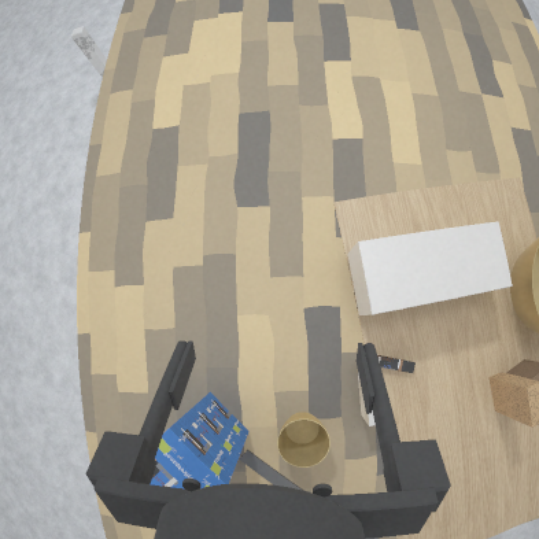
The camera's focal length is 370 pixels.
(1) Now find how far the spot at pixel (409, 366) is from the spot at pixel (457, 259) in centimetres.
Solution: 15 cm
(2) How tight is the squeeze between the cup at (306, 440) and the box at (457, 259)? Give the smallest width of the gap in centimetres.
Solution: 13 cm
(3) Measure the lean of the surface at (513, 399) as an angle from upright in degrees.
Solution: 0 degrees
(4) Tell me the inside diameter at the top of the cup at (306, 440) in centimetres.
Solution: 6 cm
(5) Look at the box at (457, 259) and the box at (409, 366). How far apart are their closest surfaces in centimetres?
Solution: 5 cm
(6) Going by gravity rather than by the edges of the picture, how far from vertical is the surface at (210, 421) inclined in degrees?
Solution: 0 degrees
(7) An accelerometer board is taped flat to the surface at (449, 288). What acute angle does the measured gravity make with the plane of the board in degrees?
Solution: 90 degrees
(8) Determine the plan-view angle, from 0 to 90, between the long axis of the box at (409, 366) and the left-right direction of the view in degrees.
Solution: 13 degrees
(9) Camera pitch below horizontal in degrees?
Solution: 82 degrees
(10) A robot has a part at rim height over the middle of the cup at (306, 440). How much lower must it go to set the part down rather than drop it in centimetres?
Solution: 6 cm
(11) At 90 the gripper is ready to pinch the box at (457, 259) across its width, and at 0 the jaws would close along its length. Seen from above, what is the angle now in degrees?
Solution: 11 degrees
